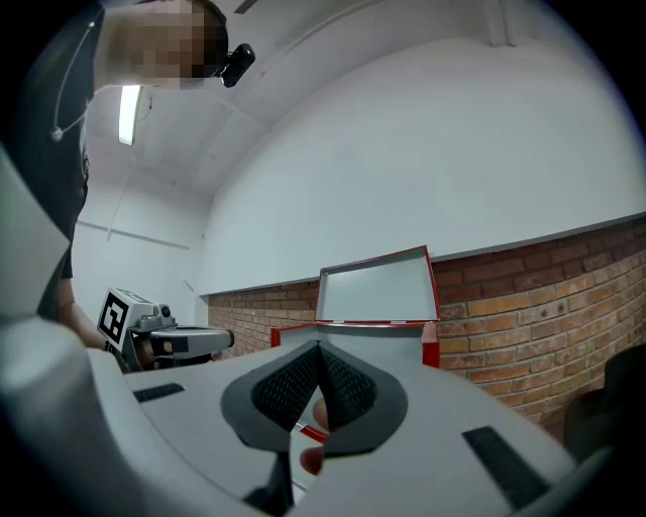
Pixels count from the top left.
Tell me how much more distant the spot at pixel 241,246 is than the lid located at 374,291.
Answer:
25.1 inches.
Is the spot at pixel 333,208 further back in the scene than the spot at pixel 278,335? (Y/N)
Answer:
Y.
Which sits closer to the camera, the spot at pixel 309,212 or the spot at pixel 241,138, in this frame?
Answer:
The spot at pixel 309,212.
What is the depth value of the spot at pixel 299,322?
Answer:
30.8 inches.
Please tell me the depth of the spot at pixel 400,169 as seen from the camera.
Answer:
18.6 inches.
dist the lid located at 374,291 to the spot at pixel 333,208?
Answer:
14.8 inches.
